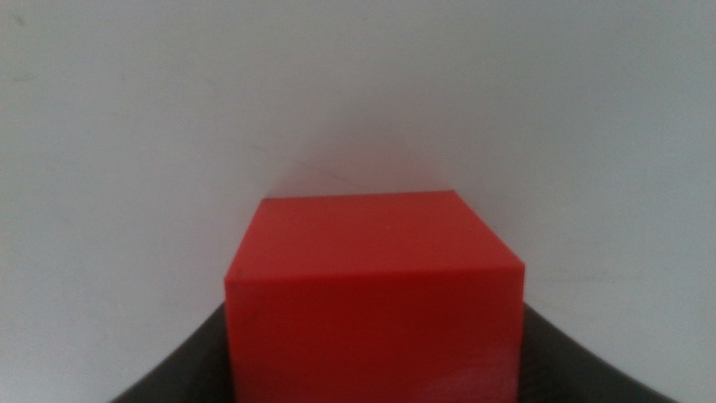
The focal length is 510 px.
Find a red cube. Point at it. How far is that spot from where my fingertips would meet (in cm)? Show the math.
Where the fingertips would meet: at (379, 325), depth ≈ 11.9 cm
Red cube: at (376, 279), depth ≈ 8.8 cm
Ahead = object depth - fingertip depth = 8.8 - 11.9 = -3.1 cm
Right of the fingertips ≈ -0.1 cm
Down from the fingertips ≈ -1.6 cm
Total distance = sqrt(ahead^2 + right^2 + down^2) = sqrt((-3.1)^2 + (-0.1)^2 + (-1.6)^2) = 3.5 cm
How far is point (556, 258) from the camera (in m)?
0.137
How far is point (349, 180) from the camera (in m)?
0.128
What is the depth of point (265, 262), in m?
0.092
